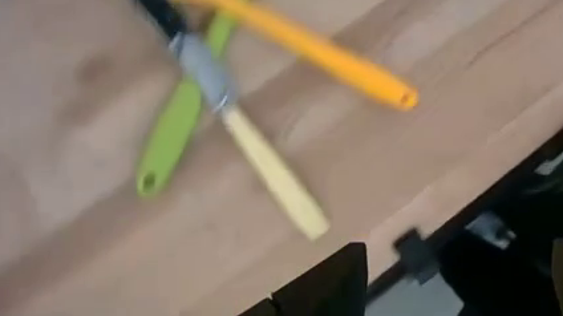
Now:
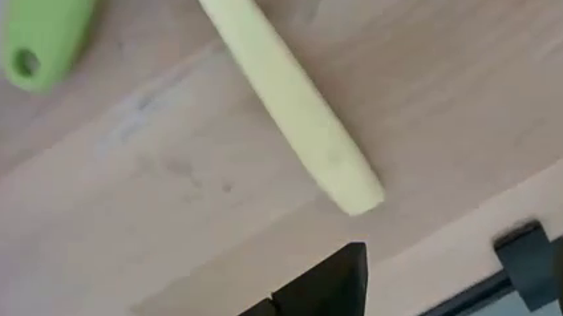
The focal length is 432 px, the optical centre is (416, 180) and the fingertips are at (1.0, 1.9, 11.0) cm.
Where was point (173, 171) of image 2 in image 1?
[208, 229]
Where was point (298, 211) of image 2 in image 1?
[279, 244]
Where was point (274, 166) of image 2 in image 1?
[266, 219]
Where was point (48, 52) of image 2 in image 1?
[161, 171]
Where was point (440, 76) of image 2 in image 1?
[354, 156]
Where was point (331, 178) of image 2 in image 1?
[301, 219]
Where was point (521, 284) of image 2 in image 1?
[411, 267]
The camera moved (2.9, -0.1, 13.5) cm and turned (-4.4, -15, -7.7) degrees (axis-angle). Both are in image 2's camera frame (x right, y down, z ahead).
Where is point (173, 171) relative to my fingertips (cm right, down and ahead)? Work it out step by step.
Same point in image 1: (208, 229)
Lens distortion: small
Without the rotation = (208, 229) rotated by (4.4, 15, 7.7) degrees = (332, 174)
Shift in x = 332 - 173 = 159 px
Pixels from centre = 332 - 416 = -84 px
Depth = (focal length · move right - pixels from centre · move ahead) / shift = (432 · 2.9 - (-84) · 13.5) / 159 = (1252.8 - (-1134)) / 159 = 2386.8 / 159 = 15.0 cm
Right of the camera = (x - centre x) · depth / focal length = (173 - 416) · 15.0 / 432 = -8.4 cm
Down from the camera = (y - centre y) · depth / focal length = (171 - 180) · 15.0 / 432 = -0.3 cm
Offset = (right, down, depth) - fingertips = (-8.4, -0.3, 15.0) - (1.0, 1.9, 11.0) = (-9.4, -2.2, 4.0) cm
Between the fingers? no
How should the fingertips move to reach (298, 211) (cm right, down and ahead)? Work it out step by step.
Same point in image 1: (279, 244)
Lens distortion: small
Without the rotation = (279, 244) rotated by (4.4, 15, 7.7) degrees = (392, 198)
Shift in x = 392 - 298 = 94 px
Pixels from centre = 392 - 416 = -24 px
Depth = (focal length · move right - pixels from centre · move ahead) / shift = (432 · 2.9 - (-24) · 13.5) / 94 = (1252.8 - (-324)) / 94 = 1576.8 / 94 = 16.8 cm
Right of the camera = (x - centre x) · depth / focal length = (298 - 416) · 16.8 / 432 = -4.6 cm
Down from the camera = (y - centre y) · depth / focal length = (211 - 180) · 16.8 / 432 = 1.2 cm
Offset = (right, down, depth) - fingertips = (-4.6, 1.2, 16.8) - (1.0, 1.9, 11.0) = (-5.6, -0.7, 5.8) cm
Between the fingers? no
